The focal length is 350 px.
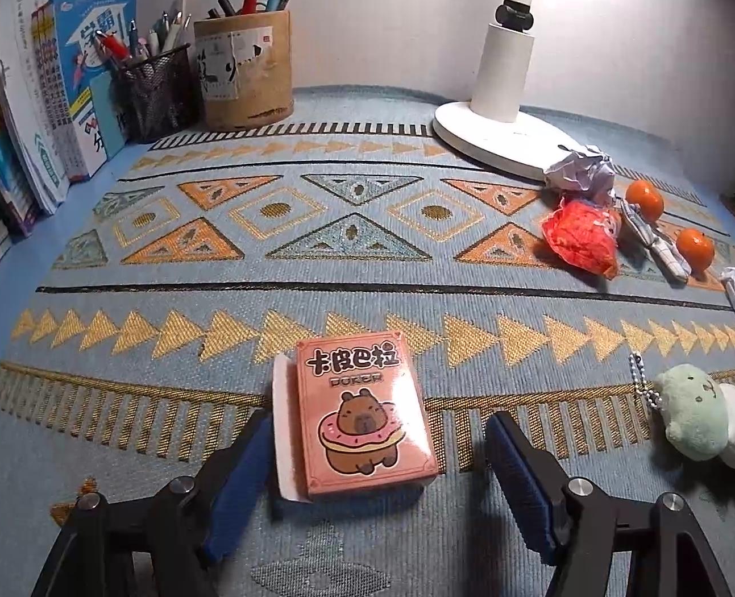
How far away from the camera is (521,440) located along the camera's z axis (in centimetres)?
9.1

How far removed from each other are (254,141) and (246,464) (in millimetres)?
283

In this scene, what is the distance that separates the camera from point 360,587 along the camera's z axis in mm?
85

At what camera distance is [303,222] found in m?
0.204

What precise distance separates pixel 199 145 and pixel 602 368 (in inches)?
14.30

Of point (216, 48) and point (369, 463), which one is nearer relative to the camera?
point (369, 463)

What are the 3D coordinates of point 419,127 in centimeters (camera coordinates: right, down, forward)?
(4.9, -16.7, 30.9)

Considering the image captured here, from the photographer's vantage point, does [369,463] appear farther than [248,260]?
No

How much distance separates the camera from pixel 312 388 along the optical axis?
0.112 metres

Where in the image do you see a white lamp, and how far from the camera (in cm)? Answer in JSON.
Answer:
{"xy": [502, 87], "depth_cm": 27.7}

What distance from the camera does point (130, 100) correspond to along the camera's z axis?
11.12 inches

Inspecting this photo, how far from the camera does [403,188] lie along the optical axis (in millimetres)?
232

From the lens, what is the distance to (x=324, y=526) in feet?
0.324

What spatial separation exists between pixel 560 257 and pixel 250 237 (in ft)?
0.598

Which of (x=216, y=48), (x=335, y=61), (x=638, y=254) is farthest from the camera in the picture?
(x=335, y=61)

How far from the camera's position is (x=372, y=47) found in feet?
1.047

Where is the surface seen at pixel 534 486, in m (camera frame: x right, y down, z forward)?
(0.042, 0.047, 0.072)

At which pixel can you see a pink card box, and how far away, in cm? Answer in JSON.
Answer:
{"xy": [363, 416], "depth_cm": 10.6}

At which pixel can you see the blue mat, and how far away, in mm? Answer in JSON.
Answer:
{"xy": [327, 262], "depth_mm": 181}

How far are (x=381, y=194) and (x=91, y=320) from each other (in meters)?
0.196
